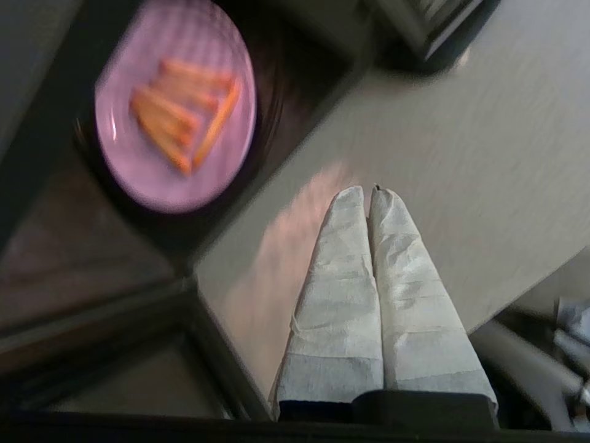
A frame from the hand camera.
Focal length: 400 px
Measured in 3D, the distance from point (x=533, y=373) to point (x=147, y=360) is 786 mm.
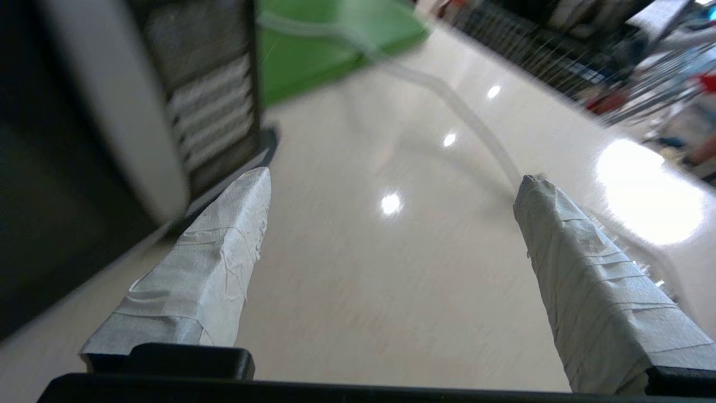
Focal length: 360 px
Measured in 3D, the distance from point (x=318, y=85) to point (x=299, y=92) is 31 mm.
